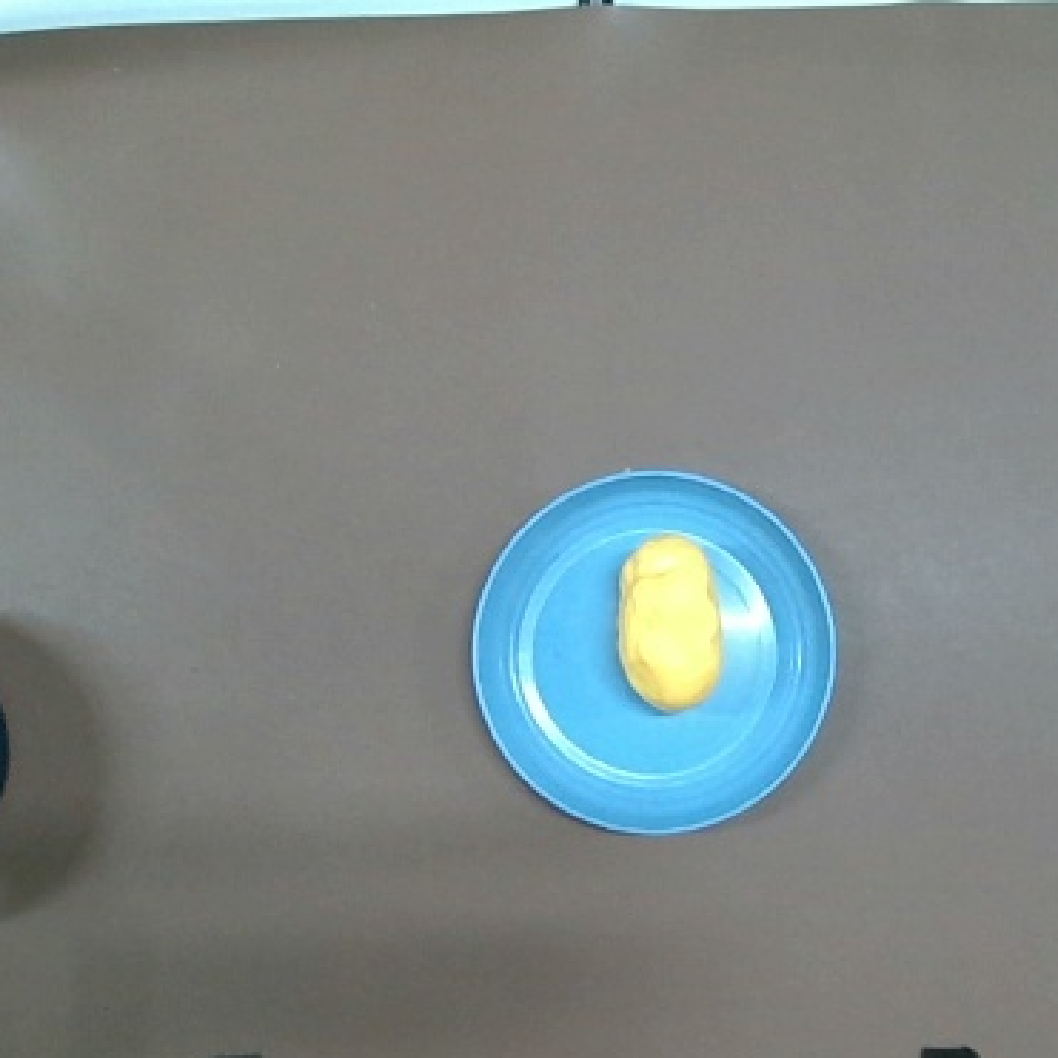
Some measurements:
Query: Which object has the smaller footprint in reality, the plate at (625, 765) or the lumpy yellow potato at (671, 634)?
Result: lumpy yellow potato
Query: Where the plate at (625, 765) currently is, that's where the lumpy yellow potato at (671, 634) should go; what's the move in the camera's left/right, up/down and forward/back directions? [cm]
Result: 2.5 to the left, 7.1 down, 5.2 forward
